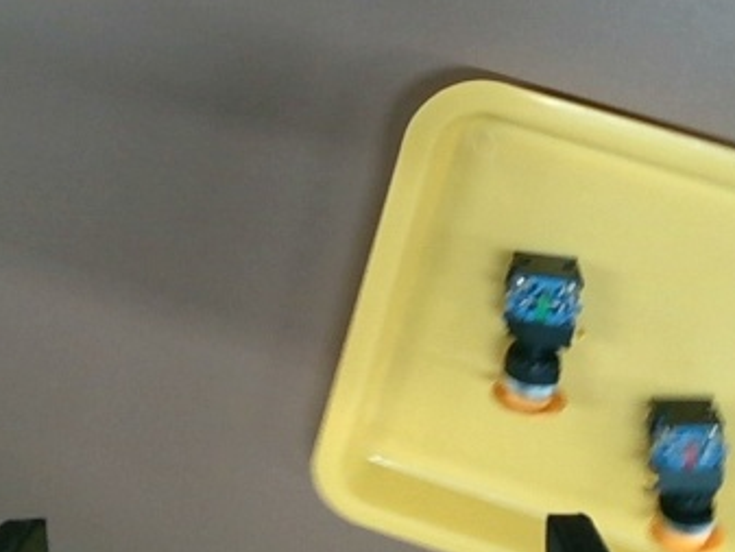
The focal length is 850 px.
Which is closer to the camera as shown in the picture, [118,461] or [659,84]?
[659,84]

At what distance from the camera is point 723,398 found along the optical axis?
44.6 cm

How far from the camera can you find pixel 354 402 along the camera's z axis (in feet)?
1.496

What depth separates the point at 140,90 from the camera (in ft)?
1.404

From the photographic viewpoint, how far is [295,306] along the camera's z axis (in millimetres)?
467

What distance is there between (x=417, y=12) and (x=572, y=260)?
0.144 metres

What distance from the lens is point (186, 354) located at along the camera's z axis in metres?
0.493

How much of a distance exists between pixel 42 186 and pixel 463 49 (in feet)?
0.798

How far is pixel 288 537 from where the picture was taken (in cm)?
53.9

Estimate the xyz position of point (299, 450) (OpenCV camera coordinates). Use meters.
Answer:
(-0.040, 0.103, 0.508)

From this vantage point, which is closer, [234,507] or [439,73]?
[439,73]

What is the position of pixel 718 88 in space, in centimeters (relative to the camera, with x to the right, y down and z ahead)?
(15.9, -8.5, 37.8)

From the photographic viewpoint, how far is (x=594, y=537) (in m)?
0.140

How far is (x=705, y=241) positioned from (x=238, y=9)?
0.253 metres

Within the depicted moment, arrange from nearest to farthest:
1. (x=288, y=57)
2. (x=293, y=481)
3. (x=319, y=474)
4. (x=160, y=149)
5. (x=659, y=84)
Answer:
(x=659, y=84), (x=288, y=57), (x=160, y=149), (x=319, y=474), (x=293, y=481)

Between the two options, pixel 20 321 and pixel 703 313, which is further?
pixel 20 321

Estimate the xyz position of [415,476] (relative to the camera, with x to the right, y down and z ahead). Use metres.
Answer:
(0.028, 0.116, 0.500)

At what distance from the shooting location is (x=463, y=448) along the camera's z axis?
48.8 centimetres

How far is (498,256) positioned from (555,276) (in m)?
0.035

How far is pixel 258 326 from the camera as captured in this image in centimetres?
47.6

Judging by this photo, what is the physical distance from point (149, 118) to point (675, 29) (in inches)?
10.23

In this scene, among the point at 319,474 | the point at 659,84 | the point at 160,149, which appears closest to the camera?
the point at 659,84

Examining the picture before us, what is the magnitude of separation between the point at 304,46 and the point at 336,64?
0.018m
